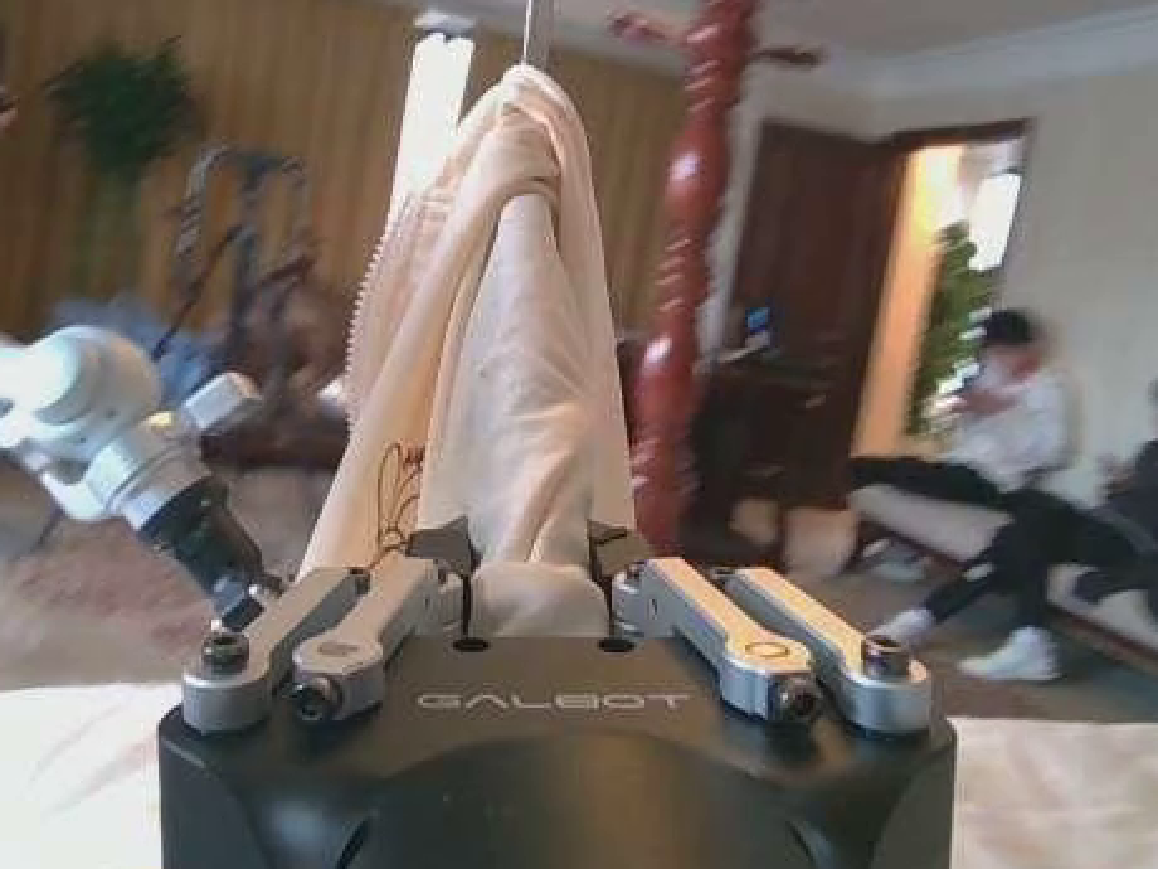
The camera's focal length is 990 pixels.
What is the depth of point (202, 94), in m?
4.934
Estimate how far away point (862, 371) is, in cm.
539.7
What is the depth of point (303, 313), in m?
4.394
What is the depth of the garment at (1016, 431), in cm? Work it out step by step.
Physical size ~ 52.5 cm
Endpoints: (993, 482), (1046, 368)
Size in pixels = sqrt((1046 - 993)**2 + (482 - 368)**2) = 126 px
Depth = focal length * physical size / size in pixels = 990 * 52.5 / 126 = 412.5 cm
